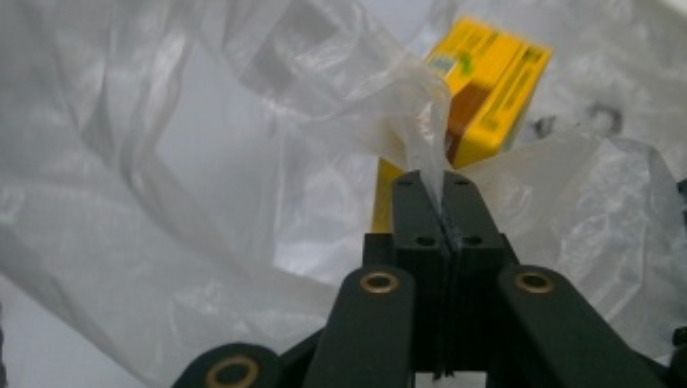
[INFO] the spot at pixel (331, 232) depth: 24.0 cm
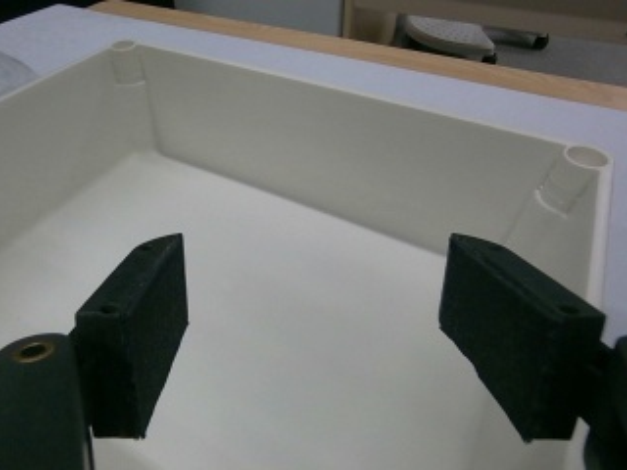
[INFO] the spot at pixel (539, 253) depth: 20.8 cm
